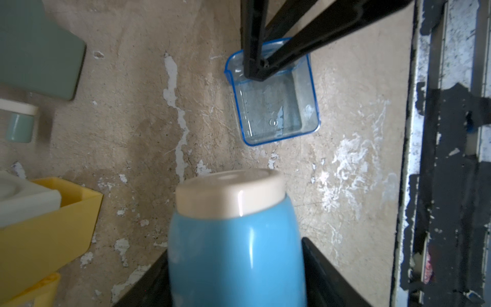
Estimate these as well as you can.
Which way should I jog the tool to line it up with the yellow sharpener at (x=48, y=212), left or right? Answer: left
